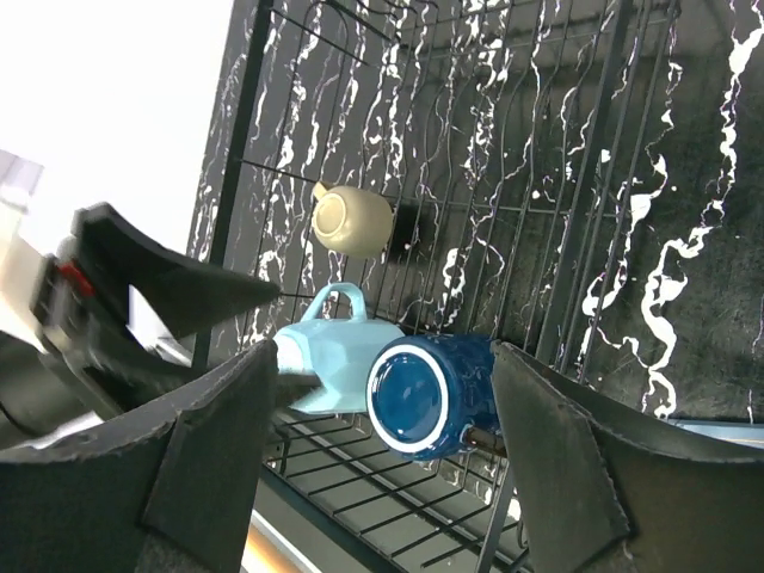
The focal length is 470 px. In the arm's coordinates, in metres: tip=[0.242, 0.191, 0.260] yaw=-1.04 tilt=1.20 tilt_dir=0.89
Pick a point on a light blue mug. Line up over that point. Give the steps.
Light blue mug: at (332, 349)
Going straight down, the gripper lands at: (617, 366)
Gap right in the picture ≈ -0.167 m
Gap up in the picture ≈ 0.016 m
Picture right, in the arm's axes = (cos(yaw), sin(yaw)) = (cos(-1.04), sin(-1.04)) = (0.506, -0.862)
Picture up, in the arm's axes = (-sin(yaw), cos(yaw)) = (0.862, 0.506)
Move = gap right × picture right + gap up × picture up = -0.167 × (0.506, -0.862) + 0.016 × (0.862, 0.506) = (-0.071, 0.152) m
New position = tip + move = (0.242, 0.191) + (-0.071, 0.152) = (0.171, 0.343) m
Distance to move = √((-0.071)² + 0.152²) = 0.168 m
Lined up to begin with (within 0.02 m)? 0.168 ≥ 0.02, so no
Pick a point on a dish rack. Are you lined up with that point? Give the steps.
Dish rack: at (481, 112)
Going straight down, the gripper lands at: (617, 366)
Gap right in the picture ≈ -0.089 m
Gap up in the picture ≈ 0.229 m
Picture right, in the arm's axes = (cos(yaw), sin(yaw)) = (cos(-1.04), sin(-1.04)) = (0.506, -0.862)
Picture up, in the arm's axes = (-sin(yaw), cos(yaw)) = (0.862, 0.506)
Move = gap right × picture right + gap up × picture up = -0.089 × (0.506, -0.862) + 0.229 × (0.862, 0.506) = (0.152, 0.193) m
New position = tip + move = (0.242, 0.191) + (0.152, 0.193) = (0.394, 0.384) m
Distance to move = √(0.152² + 0.193²) = 0.246 m
Lined up (within 0.02 m)? 0.246 ≥ 0.02, so no
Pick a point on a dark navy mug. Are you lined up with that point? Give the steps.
Dark navy mug: at (431, 405)
Going straight down, the gripper lands at: (617, 366)
Gap right in the picture ≈ -0.084 m
Gap up in the picture ≈ -0.024 m
Picture right, in the arm's axes = (cos(yaw), sin(yaw)) = (cos(-1.04), sin(-1.04)) = (0.506, -0.862)
Picture up, in the arm's axes = (-sin(yaw), cos(yaw)) = (0.862, 0.506)
Move = gap right × picture right + gap up × picture up = -0.084 × (0.506, -0.862) + (-0.024) × (0.862, 0.506) = (-0.063, 0.060) m
New position = tip + move = (0.242, 0.191) + (-0.063, 0.060) = (0.179, 0.251) m
Distance to move = √((-0.063)² + 0.060²) = 0.087 m
Lined up (within 0.02 m)? 0.087 ≥ 0.02, so no
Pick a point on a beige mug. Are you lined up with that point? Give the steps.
Beige mug: at (351, 221)
Going straight down, the gripper lands at: (617, 366)
Gap right in the picture ≈ -0.184 m
Gap up in the picture ≈ 0.130 m
Picture right, in the arm's axes = (cos(yaw), sin(yaw)) = (cos(-1.04), sin(-1.04)) = (0.506, -0.862)
Picture up, in the arm's axes = (-sin(yaw), cos(yaw)) = (0.862, 0.506)
Move = gap right × picture right + gap up × picture up = -0.184 × (0.506, -0.862) + 0.130 × (0.862, 0.506) = (0.019, 0.224) m
New position = tip + move = (0.242, 0.191) + (0.019, 0.224) = (0.261, 0.415) m
Distance to move = √(0.019² + 0.224²) = 0.225 m
Lined up (within 0.02 m)? 0.225 ≥ 0.02, so no
